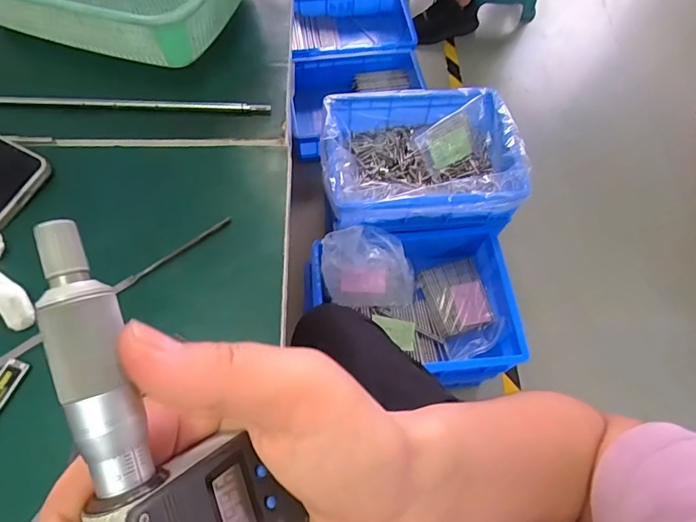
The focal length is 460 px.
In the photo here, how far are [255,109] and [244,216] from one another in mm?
113

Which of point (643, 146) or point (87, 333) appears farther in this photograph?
point (643, 146)

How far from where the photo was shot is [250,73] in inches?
18.27

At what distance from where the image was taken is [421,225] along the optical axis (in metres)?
1.006

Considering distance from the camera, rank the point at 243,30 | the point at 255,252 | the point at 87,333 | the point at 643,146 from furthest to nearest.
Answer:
1. the point at 643,146
2. the point at 243,30
3. the point at 255,252
4. the point at 87,333

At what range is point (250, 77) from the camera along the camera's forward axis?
46.3 centimetres

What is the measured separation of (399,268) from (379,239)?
0.062 metres

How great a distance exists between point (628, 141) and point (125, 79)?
122.8cm

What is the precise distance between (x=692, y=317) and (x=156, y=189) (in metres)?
1.318

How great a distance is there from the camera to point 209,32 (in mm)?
436

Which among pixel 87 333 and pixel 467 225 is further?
pixel 467 225

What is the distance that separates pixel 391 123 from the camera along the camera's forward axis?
3.404ft

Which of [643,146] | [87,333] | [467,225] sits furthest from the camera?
[643,146]

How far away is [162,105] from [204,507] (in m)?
0.398

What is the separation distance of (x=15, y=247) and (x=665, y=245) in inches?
53.99

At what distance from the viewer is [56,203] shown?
15.37 inches

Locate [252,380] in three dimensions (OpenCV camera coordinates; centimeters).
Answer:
(-2.6, 3.2, 12.3)

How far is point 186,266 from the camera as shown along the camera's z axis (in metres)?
0.364

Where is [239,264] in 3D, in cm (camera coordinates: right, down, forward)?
(-8.8, 0.3, 36.9)

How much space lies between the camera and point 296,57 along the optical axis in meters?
1.304

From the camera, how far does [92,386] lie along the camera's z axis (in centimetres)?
11.2

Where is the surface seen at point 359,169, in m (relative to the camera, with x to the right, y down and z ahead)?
(0.025, -0.202, 1.011)

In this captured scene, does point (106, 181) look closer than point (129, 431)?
No
